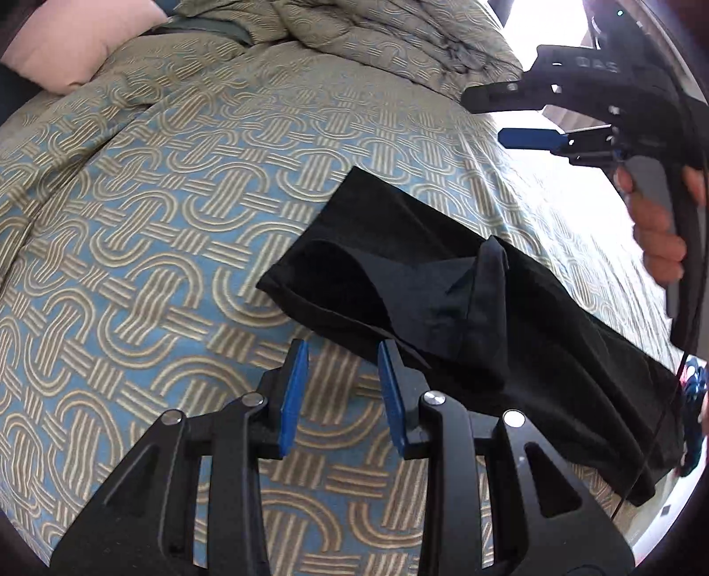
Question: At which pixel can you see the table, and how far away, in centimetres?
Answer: I can't see the table here.

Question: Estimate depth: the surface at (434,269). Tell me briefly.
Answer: The camera sees the surface at (434,269) at a depth of 20.8 cm.

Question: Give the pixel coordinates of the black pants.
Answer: (442,283)

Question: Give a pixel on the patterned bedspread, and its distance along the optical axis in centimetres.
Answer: (155,221), 18.2 cm

